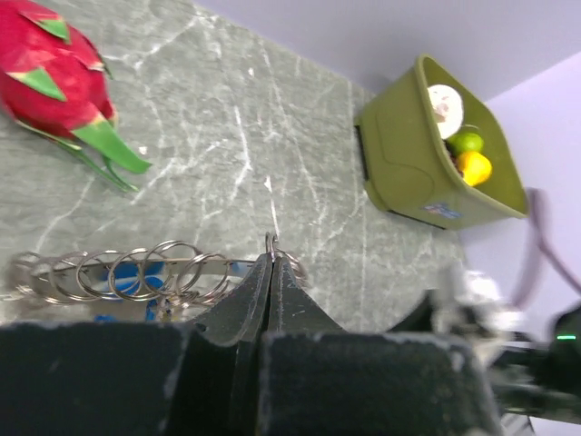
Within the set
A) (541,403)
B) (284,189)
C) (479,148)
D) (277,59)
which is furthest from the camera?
(479,148)

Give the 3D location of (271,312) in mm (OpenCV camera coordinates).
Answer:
(-4, 23, 89)

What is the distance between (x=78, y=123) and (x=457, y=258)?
2.646ft

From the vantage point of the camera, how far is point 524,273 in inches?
32.22

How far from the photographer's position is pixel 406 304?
63.7 cm

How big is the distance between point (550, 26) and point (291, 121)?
56.1 cm

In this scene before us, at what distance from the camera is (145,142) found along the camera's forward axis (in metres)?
0.406

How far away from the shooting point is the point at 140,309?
0.348 metres

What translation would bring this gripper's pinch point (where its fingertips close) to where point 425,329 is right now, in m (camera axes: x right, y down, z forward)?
(0.132, 0.083, 0.178)

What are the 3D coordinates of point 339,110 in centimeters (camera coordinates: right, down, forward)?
(9.9, -21.8, 70.4)

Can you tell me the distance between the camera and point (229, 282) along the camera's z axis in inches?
16.17

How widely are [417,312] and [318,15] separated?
51.3 centimetres

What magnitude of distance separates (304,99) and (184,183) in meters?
0.316

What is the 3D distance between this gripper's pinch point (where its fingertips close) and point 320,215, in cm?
41.8

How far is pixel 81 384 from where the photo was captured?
3.0cm

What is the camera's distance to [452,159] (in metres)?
0.782

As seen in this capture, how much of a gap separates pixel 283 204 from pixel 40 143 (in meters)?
0.297

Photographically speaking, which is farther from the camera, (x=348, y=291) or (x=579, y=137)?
(x=579, y=137)

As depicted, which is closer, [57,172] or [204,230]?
[57,172]

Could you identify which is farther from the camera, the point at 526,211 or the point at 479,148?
the point at 479,148

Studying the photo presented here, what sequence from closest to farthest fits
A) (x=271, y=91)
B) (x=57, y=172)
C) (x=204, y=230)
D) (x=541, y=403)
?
(x=541, y=403) → (x=57, y=172) → (x=204, y=230) → (x=271, y=91)

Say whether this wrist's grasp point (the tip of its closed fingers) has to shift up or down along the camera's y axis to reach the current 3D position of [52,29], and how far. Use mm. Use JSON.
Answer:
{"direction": "up", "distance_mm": 169}

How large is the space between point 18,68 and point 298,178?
36.7 centimetres

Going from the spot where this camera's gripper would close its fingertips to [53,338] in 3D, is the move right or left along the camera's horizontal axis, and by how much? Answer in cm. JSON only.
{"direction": "left", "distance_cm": 1.6}

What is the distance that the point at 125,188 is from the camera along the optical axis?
372mm

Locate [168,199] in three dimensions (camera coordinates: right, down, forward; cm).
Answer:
(-13.7, -2.4, 40.1)

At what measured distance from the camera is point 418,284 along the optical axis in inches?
26.92
